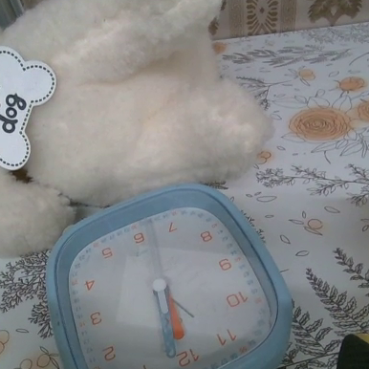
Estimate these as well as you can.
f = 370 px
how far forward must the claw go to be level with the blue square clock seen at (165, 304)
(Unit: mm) 50 millimetres from the fingertips.
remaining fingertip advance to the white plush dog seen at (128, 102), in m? Around 0.117 metres forward.
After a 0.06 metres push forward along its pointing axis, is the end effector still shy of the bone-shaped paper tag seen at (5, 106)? Yep
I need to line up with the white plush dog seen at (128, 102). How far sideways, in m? 0.012 metres left.
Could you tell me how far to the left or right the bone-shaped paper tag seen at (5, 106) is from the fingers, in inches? Around 2.8 inches left.
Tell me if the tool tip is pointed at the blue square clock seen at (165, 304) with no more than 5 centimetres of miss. Yep
